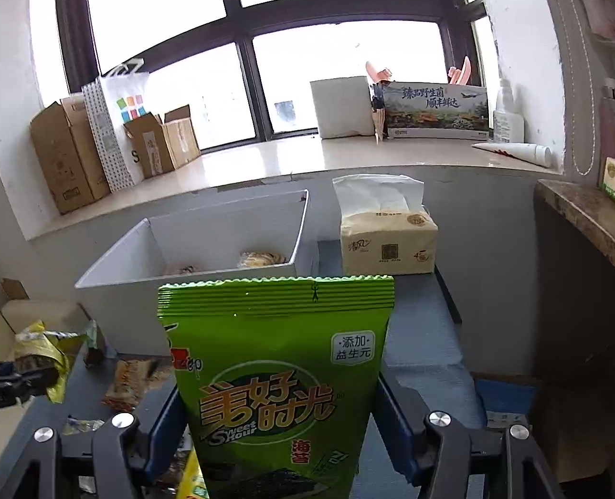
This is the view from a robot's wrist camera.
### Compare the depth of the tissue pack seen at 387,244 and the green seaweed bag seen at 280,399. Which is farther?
tissue pack

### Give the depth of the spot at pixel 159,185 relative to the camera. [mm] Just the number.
676

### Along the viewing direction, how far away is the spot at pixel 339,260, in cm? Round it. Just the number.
48

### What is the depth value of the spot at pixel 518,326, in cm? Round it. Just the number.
58

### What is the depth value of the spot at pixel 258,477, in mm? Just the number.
90

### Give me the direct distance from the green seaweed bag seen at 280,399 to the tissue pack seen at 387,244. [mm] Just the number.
327

